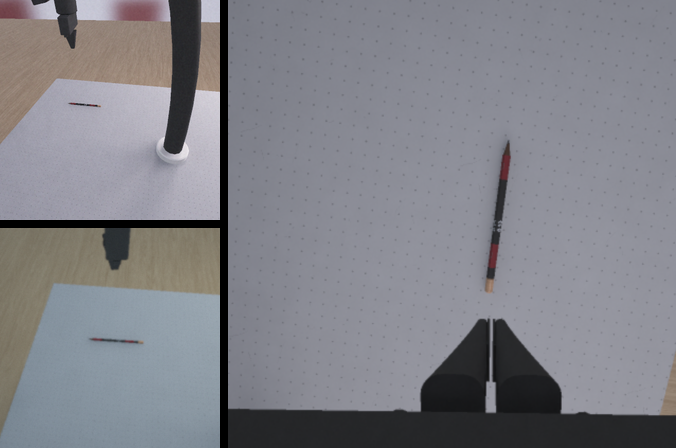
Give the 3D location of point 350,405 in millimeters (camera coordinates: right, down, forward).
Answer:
(-98, 176, 416)

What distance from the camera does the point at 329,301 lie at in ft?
1.300

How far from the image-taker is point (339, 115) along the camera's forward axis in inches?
14.26

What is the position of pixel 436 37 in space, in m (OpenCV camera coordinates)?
(-0.013, -0.156, 0.343)

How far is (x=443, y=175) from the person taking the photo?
0.365 metres

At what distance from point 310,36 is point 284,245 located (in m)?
0.183

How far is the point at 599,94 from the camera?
1.119ft

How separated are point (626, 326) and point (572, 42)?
260 millimetres

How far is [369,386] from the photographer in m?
0.410

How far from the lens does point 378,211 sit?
37.6cm

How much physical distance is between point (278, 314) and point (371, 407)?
127mm

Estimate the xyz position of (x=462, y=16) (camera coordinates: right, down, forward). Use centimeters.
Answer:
(0.9, -17.2, 33.8)

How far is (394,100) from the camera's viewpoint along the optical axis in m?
0.356

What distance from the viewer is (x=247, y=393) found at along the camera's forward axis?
0.421m

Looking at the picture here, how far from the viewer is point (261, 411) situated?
7.8 cm
